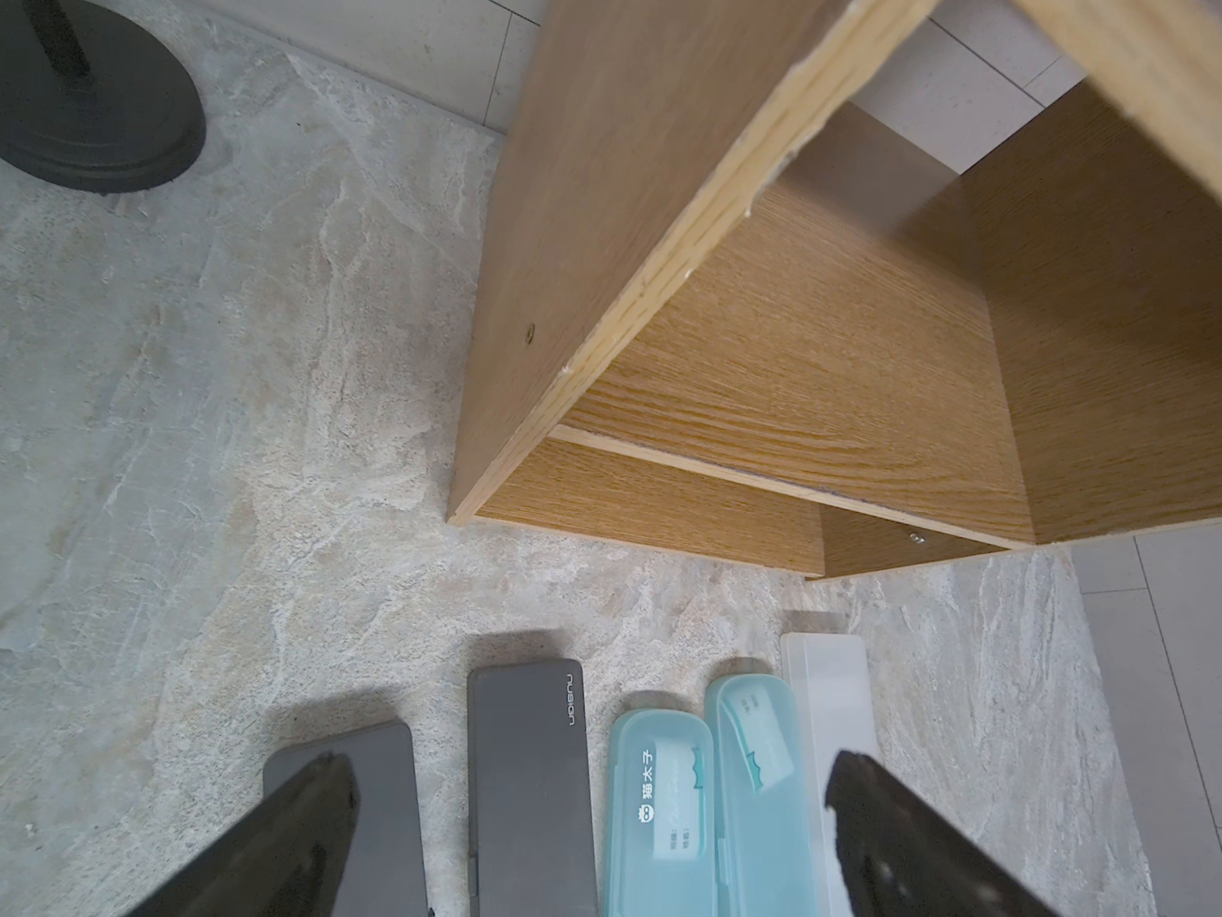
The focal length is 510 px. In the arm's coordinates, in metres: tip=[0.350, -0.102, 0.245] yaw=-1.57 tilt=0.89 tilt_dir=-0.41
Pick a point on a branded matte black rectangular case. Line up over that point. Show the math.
Branded matte black rectangular case: at (531, 838)
Spot straight below the gripper: (419, 701)
Offset right in the picture ≈ 0.063 m
Offset up in the picture ≈ -0.066 m
Picture right, in the arm's axes = (cos(yaw), sin(yaw)) = (cos(-1.57), sin(-1.57)) = (0.001, -1.000)
Picture up, in the arm's axes = (-sin(yaw), cos(yaw)) = (1.000, 0.001)
Move = offset right · picture right + offset up · picture up = 0.063 · (0.001, -1.000) + (-0.066) · (1.000, 0.001) = (-0.066, -0.063) m
Target = tip + move = (0.350, -0.102) + (-0.066, -0.063) = (0.284, -0.165) m
Length of the move = √((-0.066)² + (-0.063)²) = 0.091 m
Lined up before moving (within 0.02 m)? 0.091 ≥ 0.02, so no
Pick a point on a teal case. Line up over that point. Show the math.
Teal case: at (658, 826)
Spot straight below the gripper: (419, 701)
Offset right in the picture ≈ 0.149 m
Offset up in the picture ≈ -0.072 m
Picture right, in the arm's axes = (cos(yaw), sin(yaw)) = (cos(-1.57), sin(-1.57)) = (0.001, -1.000)
Picture up, in the arm's axes = (-sin(yaw), cos(yaw)) = (1.000, 0.001)
Move = offset right · picture right + offset up · picture up = 0.149 · (0.001, -1.000) + (-0.072) · (1.000, 0.001) = (-0.072, -0.149) m
Target = tip + move = (0.350, -0.102) + (-0.072, -0.149) = (0.278, -0.251) m
Length of the move = √((-0.072)² + (-0.149)²) = 0.165 m
Lined up before moving (within 0.02 m)? 0.165 ≥ 0.02, so no
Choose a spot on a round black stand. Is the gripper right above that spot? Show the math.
Round black stand: at (68, 90)
Spot straight below the gripper: (419, 701)
Offset right in the picture ≈ -0.217 m
Offset up in the picture ≈ 0.300 m
Picture right, in the arm's axes = (cos(yaw), sin(yaw)) = (cos(-1.57), sin(-1.57)) = (0.001, -1.000)
Picture up, in the arm's axes = (-sin(yaw), cos(yaw)) = (1.000, 0.001)
Move = offset right · picture right + offset up · picture up = -0.217 · (0.001, -1.000) + 0.300 · (1.000, 0.001) = (0.300, 0.217) m
Target = tip + move = (0.350, -0.102) + (0.300, 0.217) = (0.650, 0.115) m
Length of the move = √(0.300² + 0.217²) = 0.370 m
Lined up (within 0.02 m)? 0.370 ≥ 0.02, so no
